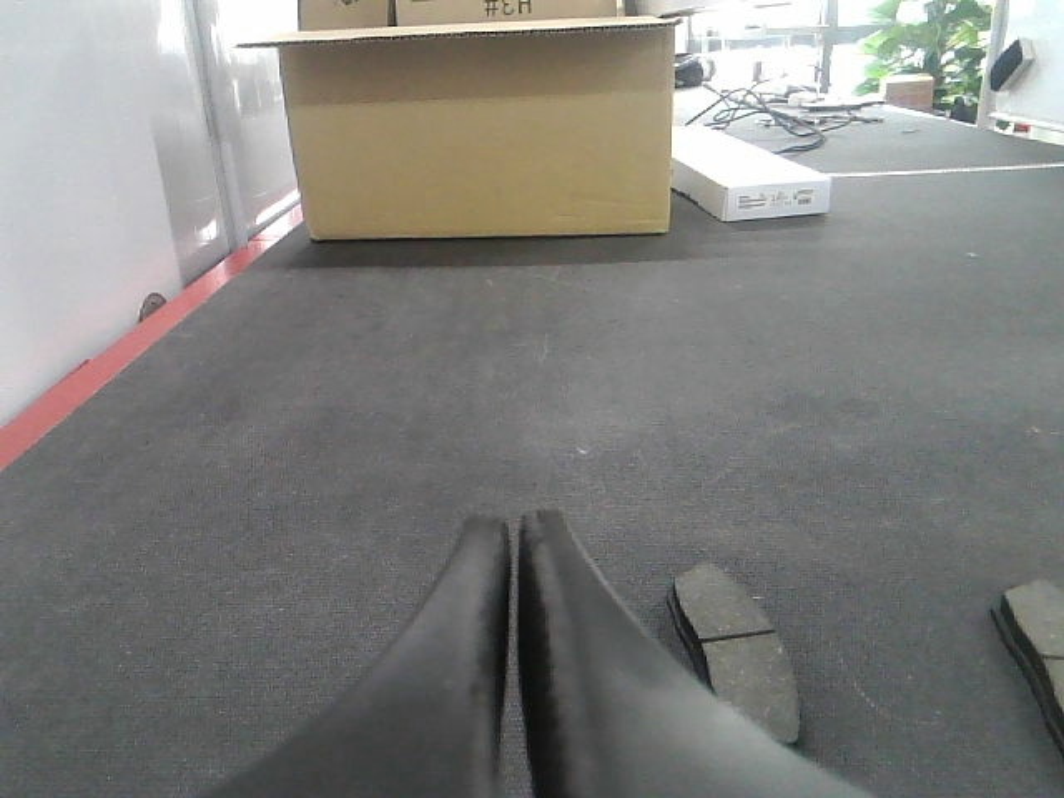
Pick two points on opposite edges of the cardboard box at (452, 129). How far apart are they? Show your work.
True size ~ 45.6 cm
Edge pixels: (291, 132), (670, 125)
Apparent size = sqrt((670 - 291)**2 + (132 - 125)**2) = 379 px
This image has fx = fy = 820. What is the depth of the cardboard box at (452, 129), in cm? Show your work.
Depth = focal length * true size / apparent size = 820 * 45.6 / 379 = 98.7 cm
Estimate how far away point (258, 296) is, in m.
0.86
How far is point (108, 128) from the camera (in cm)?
85.3
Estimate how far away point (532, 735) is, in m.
0.10
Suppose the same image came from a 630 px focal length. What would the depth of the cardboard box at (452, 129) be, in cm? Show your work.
Depth = focal length * true size / apparent size = 630 * 45.6 / 379 = 75.8 cm
